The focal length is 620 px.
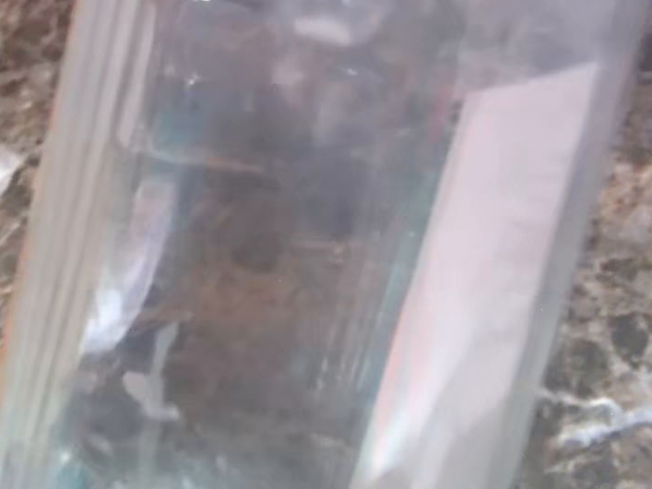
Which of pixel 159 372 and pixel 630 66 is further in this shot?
pixel 630 66

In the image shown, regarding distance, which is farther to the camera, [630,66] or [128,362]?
[630,66]

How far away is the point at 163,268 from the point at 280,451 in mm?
41

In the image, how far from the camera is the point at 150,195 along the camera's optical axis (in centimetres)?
11.9

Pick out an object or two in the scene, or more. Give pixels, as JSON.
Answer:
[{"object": "clear bottle", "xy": [324, 150]}]

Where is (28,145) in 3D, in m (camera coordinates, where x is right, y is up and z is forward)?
(-0.059, 0.018, 0.113)

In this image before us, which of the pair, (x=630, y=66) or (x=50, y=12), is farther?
(x=630, y=66)

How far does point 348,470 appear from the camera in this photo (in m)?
0.129

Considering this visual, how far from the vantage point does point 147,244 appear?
4.67 inches

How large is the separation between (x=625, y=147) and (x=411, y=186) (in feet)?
0.138

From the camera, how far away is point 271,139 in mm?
124

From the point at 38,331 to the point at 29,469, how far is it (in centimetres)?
2.6

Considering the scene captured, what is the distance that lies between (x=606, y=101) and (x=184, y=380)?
0.097 metres

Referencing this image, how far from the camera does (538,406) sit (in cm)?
13.8

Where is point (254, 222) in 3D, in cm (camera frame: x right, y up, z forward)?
(-1.5, 0.4, 12.3)

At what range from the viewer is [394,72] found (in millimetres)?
129

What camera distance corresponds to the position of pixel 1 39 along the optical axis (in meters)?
0.111

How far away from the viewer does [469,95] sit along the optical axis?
0.132m
